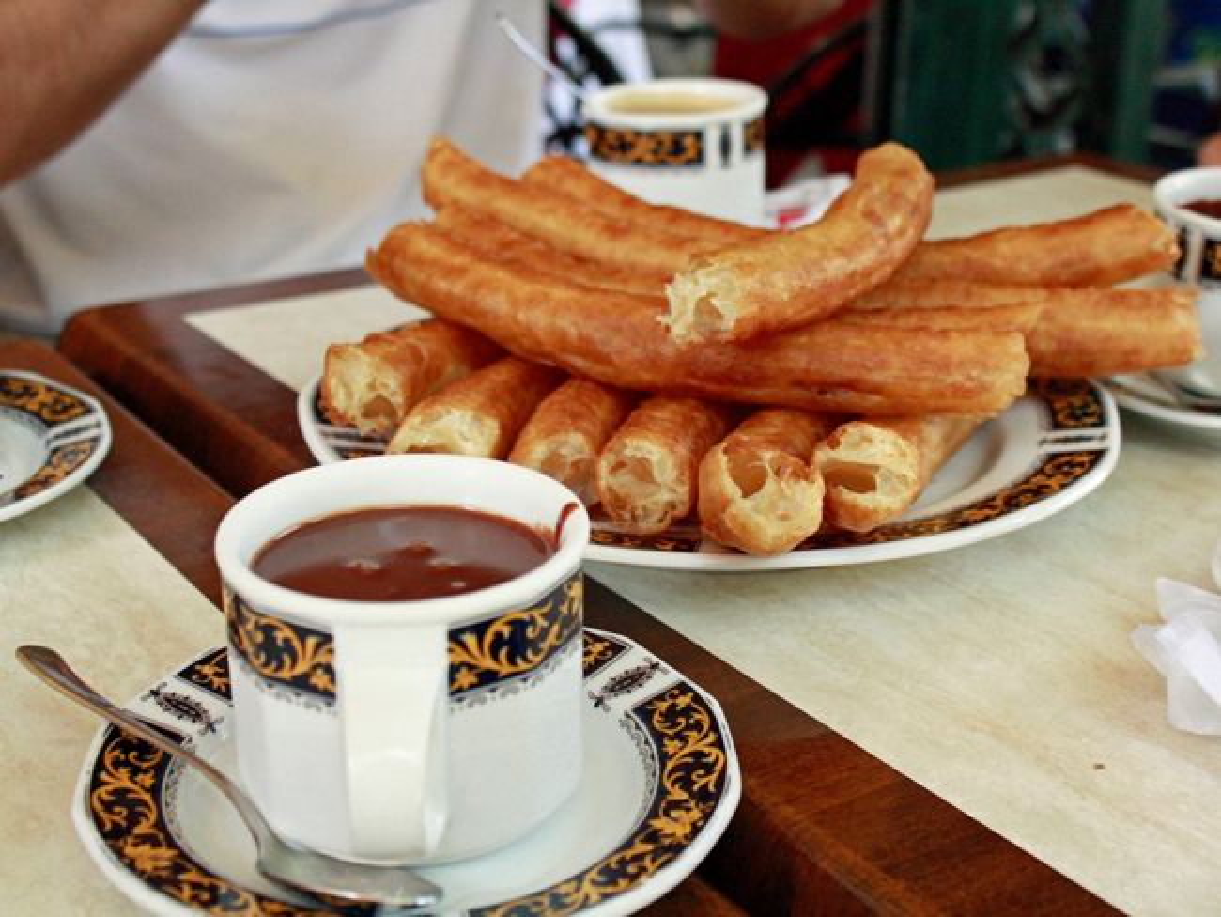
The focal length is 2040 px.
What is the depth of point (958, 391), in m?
0.600
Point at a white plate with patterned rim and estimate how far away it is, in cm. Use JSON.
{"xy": [945, 515], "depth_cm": 59.9}
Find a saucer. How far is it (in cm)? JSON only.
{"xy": [1165, 408], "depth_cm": 68.7}
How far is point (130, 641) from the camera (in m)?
0.571
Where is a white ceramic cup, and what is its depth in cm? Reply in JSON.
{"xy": [408, 673], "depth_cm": 44.2}
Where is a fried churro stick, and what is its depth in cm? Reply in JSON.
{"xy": [699, 371], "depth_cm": 61.5}
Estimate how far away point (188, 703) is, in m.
0.505
